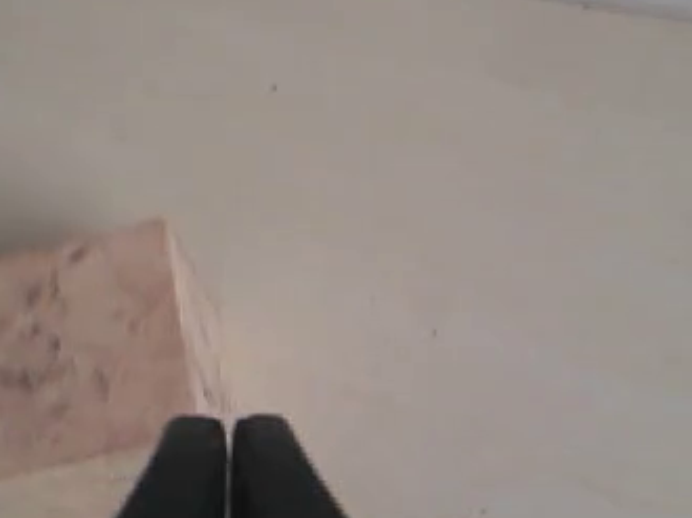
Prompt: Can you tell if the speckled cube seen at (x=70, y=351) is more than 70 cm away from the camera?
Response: nope

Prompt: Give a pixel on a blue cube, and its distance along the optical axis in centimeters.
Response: not in this picture

